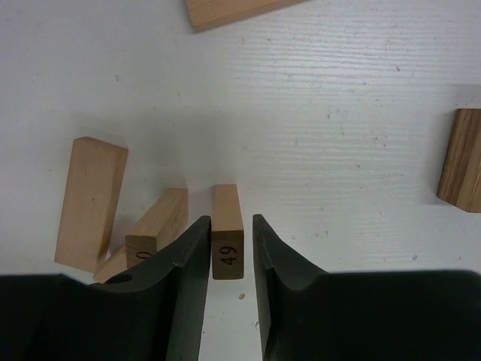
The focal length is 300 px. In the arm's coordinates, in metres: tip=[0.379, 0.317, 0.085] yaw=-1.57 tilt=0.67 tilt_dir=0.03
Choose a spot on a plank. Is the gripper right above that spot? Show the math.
Plank: pixel (98, 161)
Where the gripper would land: (231, 221)
Gap right in the image ≈ -0.084 m
Gap up in the image ≈ 0.027 m
Image right, in the arm's axes = (cos(yaw), sin(yaw)) = (cos(-1.57), sin(-1.57)) = (0.001, -1.000)
Image up, in the arm's axes = (-sin(yaw), cos(yaw)) = (1.000, 0.001)
Move = gap right * image right + gap up * image up = -0.084 * (0.001, -1.000) + 0.027 * (1.000, 0.001) = (0.027, 0.084) m
Target = tip + move = (0.379, 0.317) + (0.027, 0.084) = (0.406, 0.401) m
Distance to move = sqrt(0.027^2 + 0.084^2) = 0.088 m
Lined up (within 0.02 m)? 0.088 >= 0.02, so no
